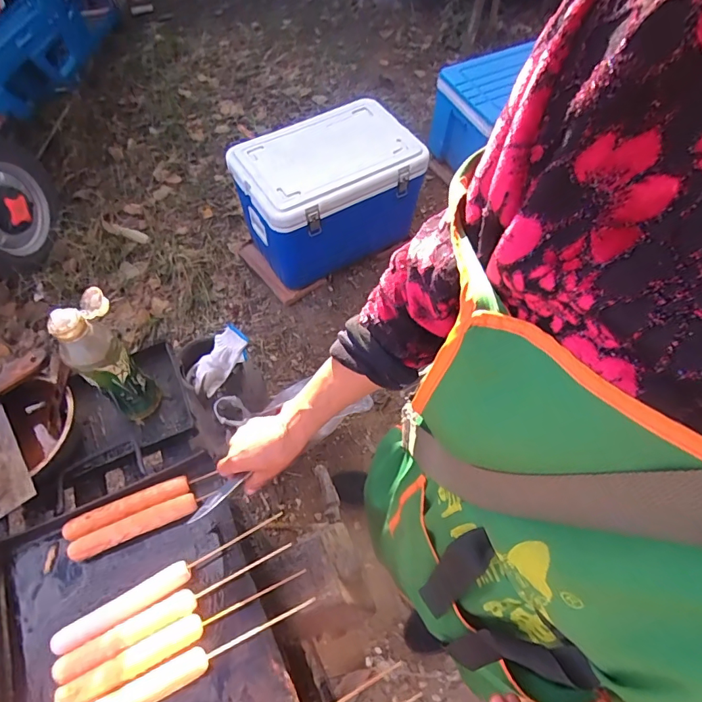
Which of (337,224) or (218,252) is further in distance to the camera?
(218,252)

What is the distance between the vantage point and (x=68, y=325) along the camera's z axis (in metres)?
0.52

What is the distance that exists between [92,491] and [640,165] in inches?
28.46

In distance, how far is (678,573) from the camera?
200 millimetres

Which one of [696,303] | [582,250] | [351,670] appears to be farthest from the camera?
[351,670]

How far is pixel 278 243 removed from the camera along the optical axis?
1.39 m

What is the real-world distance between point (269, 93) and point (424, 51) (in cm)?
84.3

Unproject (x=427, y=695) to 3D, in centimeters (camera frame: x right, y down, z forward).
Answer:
(17.9, 81.3, 103.1)

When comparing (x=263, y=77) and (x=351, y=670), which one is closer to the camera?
(x=351, y=670)

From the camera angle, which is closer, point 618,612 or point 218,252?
point 618,612

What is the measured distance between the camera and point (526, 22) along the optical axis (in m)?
2.21

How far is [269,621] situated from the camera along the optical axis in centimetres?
50.3

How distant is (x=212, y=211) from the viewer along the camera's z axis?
180.7cm

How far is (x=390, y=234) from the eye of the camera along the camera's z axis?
5.353 feet

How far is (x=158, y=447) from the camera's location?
25.36 inches

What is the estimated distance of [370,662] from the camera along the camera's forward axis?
1077 mm

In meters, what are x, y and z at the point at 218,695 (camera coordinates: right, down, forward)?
(-0.145, 0.376, 0.471)

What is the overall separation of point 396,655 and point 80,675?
84.5 cm

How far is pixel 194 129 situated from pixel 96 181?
1.657 feet

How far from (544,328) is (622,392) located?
0.172ft

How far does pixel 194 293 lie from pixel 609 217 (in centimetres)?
157.4

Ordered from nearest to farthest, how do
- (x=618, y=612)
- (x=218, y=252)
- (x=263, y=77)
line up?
(x=618, y=612) → (x=218, y=252) → (x=263, y=77)

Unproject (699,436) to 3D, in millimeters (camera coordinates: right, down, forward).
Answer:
(139, 34, 181)
